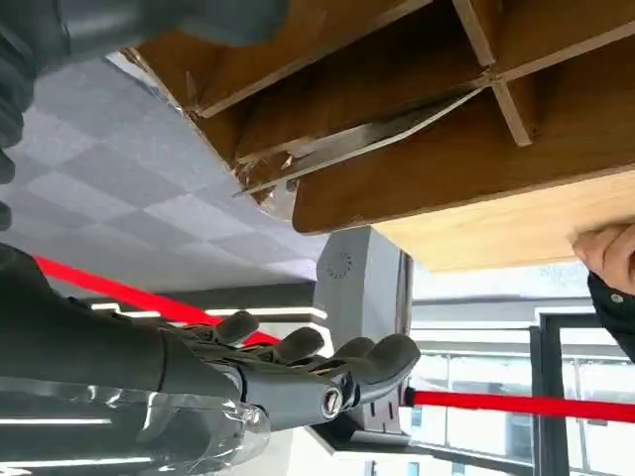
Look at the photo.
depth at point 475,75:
118 millimetres
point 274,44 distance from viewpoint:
148 millimetres
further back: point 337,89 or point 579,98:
point 337,89
